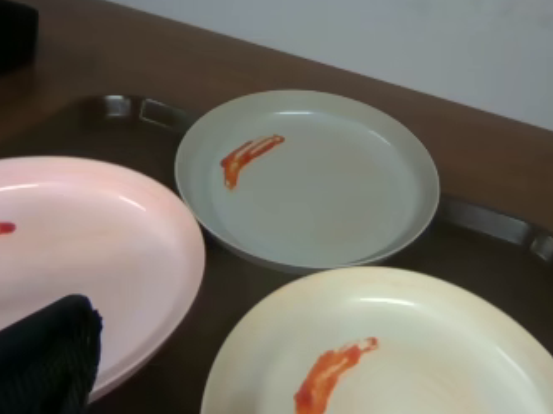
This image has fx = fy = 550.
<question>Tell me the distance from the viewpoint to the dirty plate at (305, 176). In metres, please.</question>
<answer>About 0.417 meters.</answer>
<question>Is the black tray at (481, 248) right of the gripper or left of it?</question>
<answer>Right.</answer>
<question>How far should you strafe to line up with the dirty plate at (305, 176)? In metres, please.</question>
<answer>Left: 0.040 meters.</answer>
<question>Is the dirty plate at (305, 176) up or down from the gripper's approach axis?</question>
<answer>Down.</answer>
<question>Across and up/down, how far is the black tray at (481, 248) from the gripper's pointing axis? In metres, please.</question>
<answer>Right: 0.091 meters, down: 0.177 meters.</answer>
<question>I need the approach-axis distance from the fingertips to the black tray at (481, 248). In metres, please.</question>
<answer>About 0.256 meters.</answer>
